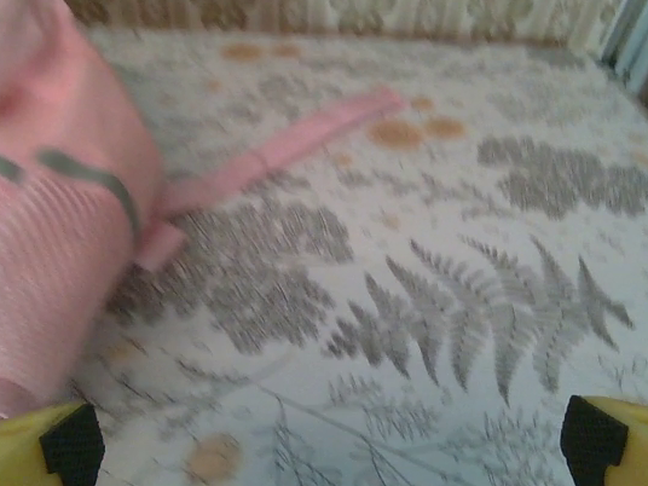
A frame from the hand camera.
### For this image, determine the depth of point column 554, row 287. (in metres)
0.251

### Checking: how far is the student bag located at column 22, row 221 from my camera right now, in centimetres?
15.5

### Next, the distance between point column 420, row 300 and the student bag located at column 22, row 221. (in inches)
6.9

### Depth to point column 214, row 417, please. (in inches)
7.6

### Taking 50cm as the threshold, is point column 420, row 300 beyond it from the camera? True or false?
false

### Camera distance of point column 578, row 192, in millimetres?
309

